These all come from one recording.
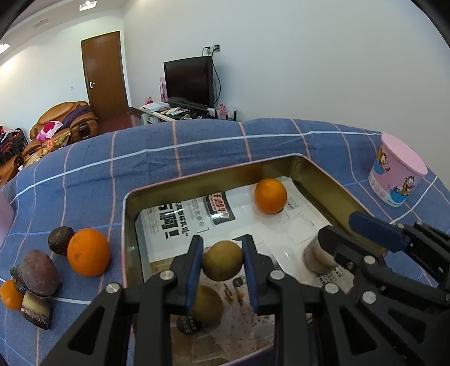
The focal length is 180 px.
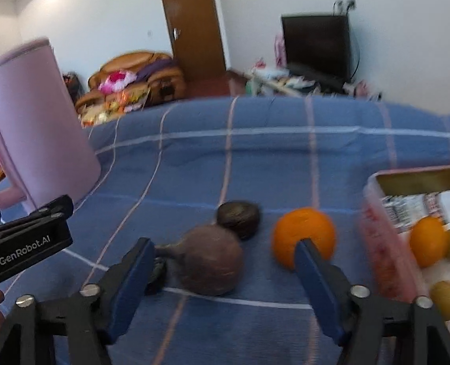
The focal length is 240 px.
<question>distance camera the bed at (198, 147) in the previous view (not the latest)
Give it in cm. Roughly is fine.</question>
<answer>22 cm.</answer>
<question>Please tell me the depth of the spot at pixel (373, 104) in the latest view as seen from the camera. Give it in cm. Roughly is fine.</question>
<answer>23 cm.</answer>
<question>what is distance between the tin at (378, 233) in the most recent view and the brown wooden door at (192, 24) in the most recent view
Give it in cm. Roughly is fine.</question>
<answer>431 cm.</answer>
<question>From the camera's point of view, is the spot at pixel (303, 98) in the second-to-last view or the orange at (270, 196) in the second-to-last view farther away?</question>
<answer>The spot at pixel (303, 98) in the second-to-last view.</answer>
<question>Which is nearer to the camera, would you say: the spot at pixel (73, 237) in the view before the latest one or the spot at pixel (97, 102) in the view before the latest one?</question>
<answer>The spot at pixel (73, 237) in the view before the latest one.</answer>
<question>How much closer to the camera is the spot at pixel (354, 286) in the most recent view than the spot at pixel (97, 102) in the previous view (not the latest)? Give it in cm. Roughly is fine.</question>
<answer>283 cm.</answer>
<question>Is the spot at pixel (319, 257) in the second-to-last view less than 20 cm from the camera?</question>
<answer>Yes.</answer>
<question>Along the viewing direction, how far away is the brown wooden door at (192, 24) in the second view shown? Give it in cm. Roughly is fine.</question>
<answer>343 cm.</answer>
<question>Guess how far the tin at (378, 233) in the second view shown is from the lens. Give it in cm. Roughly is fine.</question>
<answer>14 cm.</answer>
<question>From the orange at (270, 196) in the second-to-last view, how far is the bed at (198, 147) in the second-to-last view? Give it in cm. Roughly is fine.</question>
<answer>11 cm.</answer>
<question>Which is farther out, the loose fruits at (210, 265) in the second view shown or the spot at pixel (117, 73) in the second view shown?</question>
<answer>The spot at pixel (117, 73) in the second view shown.</answer>
